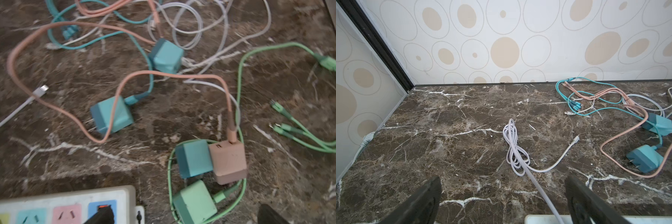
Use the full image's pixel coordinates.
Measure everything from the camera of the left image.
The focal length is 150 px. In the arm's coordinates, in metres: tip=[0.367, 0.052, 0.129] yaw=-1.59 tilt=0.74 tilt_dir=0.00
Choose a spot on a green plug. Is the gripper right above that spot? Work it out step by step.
Green plug: pixel (194, 204)
Going straight down, the gripper lands at: (185, 193)
Gap right in the image ~ 0.010 m
Gap up in the image ~ -0.012 m
Image right, in the arm's axes = (cos(yaw), sin(yaw)) = (cos(-1.59), sin(-1.59)) = (-0.019, -1.000)
Image up, in the arm's axes = (-sin(yaw), cos(yaw)) = (1.000, -0.019)
Move = gap right * image right + gap up * image up = 0.010 * (-0.019, -1.000) + (-0.012) * (1.000, -0.019) = (-0.012, -0.010) m
New position = tip + move = (0.367, 0.052) + (-0.012, -0.010) = (0.355, 0.042) m
Distance to move = sqrt((-0.012)**2 + (-0.010)**2) = 0.016 m
Lined up (within 0.02 m)? 0.016 < 0.02, so yes
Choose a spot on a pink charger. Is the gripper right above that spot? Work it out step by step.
Pink charger: pixel (227, 160)
Going straight down, the gripper lands at: (185, 193)
Gap right in the image ~ 0.052 m
Gap up in the image ~ 0.037 m
Image right, in the arm's axes = (cos(yaw), sin(yaw)) = (cos(-1.59), sin(-1.59)) = (-0.019, -1.000)
Image up, in the arm's axes = (-sin(yaw), cos(yaw)) = (1.000, -0.019)
Move = gap right * image right + gap up * image up = 0.052 * (-0.019, -1.000) + 0.037 * (1.000, -0.019) = (0.036, -0.053) m
New position = tip + move = (0.367, 0.052) + (0.036, -0.053) = (0.403, -0.001) m
Distance to move = sqrt(0.036**2 + (-0.053)**2) = 0.064 m
Lined up (within 0.02 m)? 0.064 >= 0.02, so no
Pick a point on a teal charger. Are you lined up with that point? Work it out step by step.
Teal charger: pixel (194, 160)
Going straight down, the gripper lands at: (185, 193)
Gap right in the image ~ 0.011 m
Gap up in the image ~ 0.037 m
Image right, in the arm's axes = (cos(yaw), sin(yaw)) = (cos(-1.59), sin(-1.59)) = (-0.019, -1.000)
Image up, in the arm's axes = (-sin(yaw), cos(yaw)) = (1.000, -0.019)
Move = gap right * image right + gap up * image up = 0.011 * (-0.019, -1.000) + 0.037 * (1.000, -0.019) = (0.037, -0.012) m
New position = tip + move = (0.367, 0.052) + (0.037, -0.012) = (0.404, 0.040) m
Distance to move = sqrt(0.037**2 + (-0.012)**2) = 0.039 m
Lined up (within 0.02 m)? 0.039 >= 0.02, so no
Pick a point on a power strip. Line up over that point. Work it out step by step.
Power strip: pixel (44, 198)
Going straight down, the gripper lands at: (185, 193)
Gap right in the image ~ -0.171 m
Gap up in the image ~ -0.004 m
Image right, in the arm's axes = (cos(yaw), sin(yaw)) = (cos(-1.59), sin(-1.59)) = (-0.019, -1.000)
Image up, in the arm's axes = (-sin(yaw), cos(yaw)) = (1.000, -0.019)
Move = gap right * image right + gap up * image up = -0.171 * (-0.019, -1.000) + (-0.004) * (1.000, -0.019) = (-0.001, 0.171) m
New position = tip + move = (0.367, 0.052) + (-0.001, 0.171) = (0.366, 0.223) m
Distance to move = sqrt((-0.001)**2 + 0.171**2) = 0.171 m
Lined up to begin with (within 0.02 m)? 0.171 >= 0.02, so no
